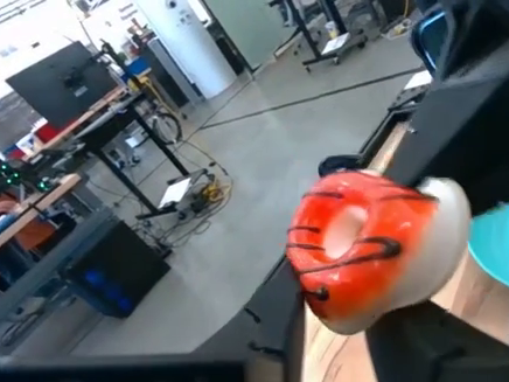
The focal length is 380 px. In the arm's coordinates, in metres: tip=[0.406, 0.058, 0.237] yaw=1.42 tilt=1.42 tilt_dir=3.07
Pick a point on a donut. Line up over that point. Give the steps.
Donut: pixel (378, 231)
Spot straight below the gripper: (338, 279)
Error right in the picture: about 0.018 m
Error up in the picture: about -0.019 m, ignoring height (the point only appears above the landing spot because of the viewpoint)
Picture right, in the arm's axes = (cos(yaw), sin(yaw)) = (cos(1.42), sin(1.42)) = (0.150, 0.989)
Picture up, in the arm's axes = (-sin(yaw), cos(yaw)) = (-0.989, 0.150)
Move = error right * picture right + error up * picture up = 0.018 * (0.150, 0.989) + (-0.019) * (-0.989, 0.150) = (0.021, 0.015) m
New position = tip + move = (0.406, 0.058) + (0.021, 0.015) = (0.427, 0.073) m
Distance to move = sqrt(0.021^2 + 0.015^2) = 0.026 m
Already lined up (within 0.02 m)? 0.026 >= 0.02, so no
